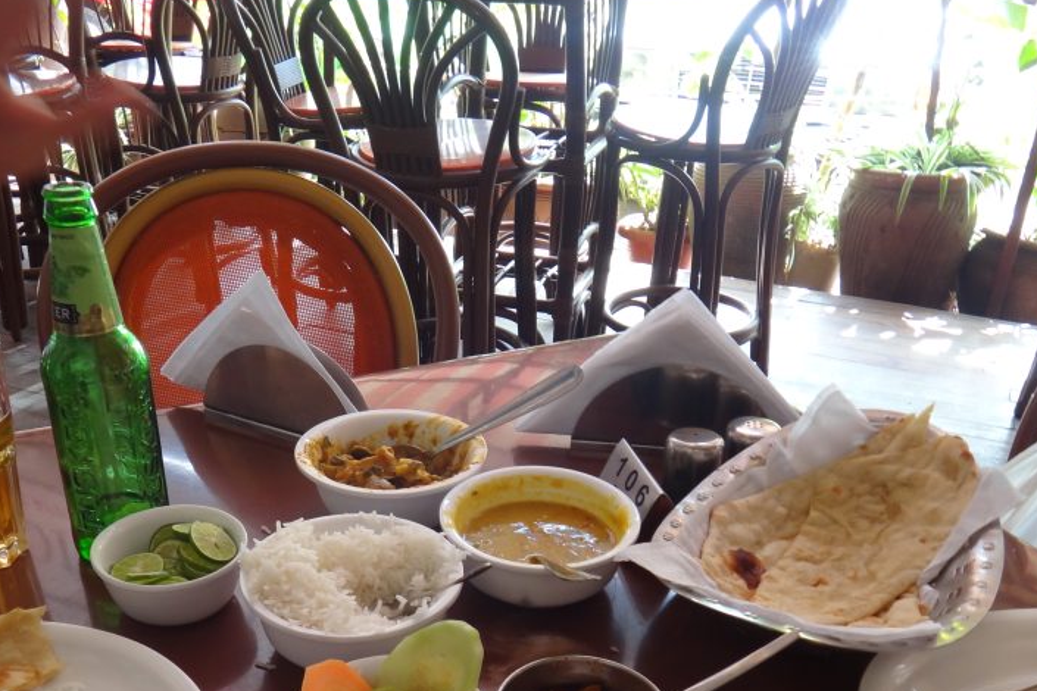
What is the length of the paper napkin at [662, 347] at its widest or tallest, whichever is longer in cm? Approx. 17.2 cm.
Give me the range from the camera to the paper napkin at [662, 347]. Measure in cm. Approx. 87.5 cm.
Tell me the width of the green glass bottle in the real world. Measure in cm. Approx. 6.3 cm.
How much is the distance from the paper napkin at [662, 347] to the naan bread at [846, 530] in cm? Approx. 19.3 cm.
